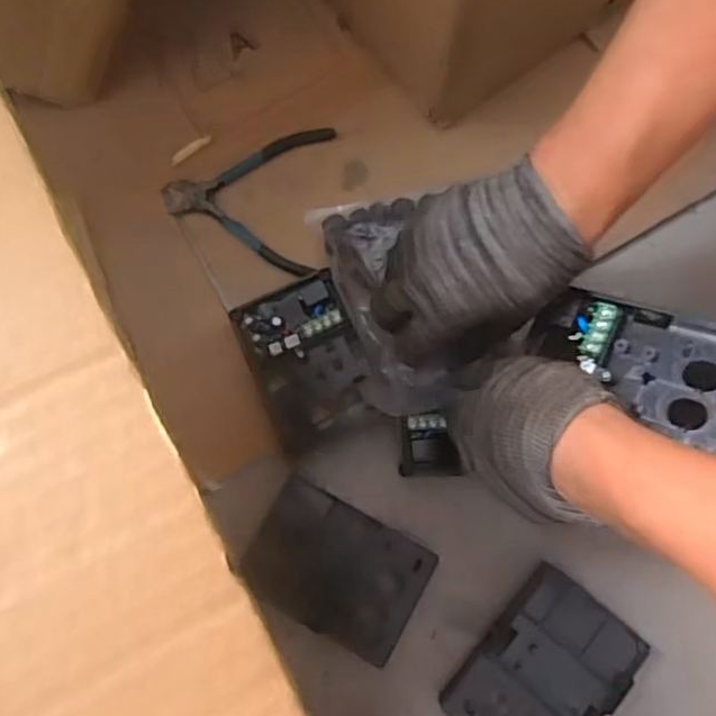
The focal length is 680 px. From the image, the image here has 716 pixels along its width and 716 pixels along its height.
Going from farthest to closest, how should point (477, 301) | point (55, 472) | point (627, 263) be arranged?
point (627, 263)
point (477, 301)
point (55, 472)

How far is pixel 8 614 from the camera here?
0.168 metres

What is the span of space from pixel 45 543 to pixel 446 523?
35.9 centimetres

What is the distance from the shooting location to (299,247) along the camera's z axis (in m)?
0.548

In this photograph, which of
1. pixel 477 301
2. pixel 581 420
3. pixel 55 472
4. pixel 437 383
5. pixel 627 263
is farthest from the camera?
pixel 627 263

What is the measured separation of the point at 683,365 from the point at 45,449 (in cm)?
34.4

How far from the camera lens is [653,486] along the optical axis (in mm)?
278

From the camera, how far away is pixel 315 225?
551 mm

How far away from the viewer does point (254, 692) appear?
0.560 ft

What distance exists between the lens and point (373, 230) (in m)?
0.521

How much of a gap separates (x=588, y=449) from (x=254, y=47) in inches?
18.02

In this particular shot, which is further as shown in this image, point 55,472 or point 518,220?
point 518,220

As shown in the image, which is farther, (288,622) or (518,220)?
(288,622)

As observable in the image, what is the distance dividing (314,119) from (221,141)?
0.080m

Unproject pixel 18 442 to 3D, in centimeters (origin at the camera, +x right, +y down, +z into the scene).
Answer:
(-8.9, 2.2, 17.9)

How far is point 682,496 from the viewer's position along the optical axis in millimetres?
266

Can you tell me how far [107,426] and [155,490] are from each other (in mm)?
22

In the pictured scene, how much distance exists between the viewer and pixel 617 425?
0.312 m

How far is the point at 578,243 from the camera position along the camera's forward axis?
38.3 cm

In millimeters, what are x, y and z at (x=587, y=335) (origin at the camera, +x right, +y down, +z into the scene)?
(137, -13, 407)

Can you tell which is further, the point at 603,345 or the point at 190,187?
the point at 190,187

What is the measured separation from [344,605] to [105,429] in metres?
0.328

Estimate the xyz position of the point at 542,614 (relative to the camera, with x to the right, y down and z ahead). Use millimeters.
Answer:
(127, 177, 468)
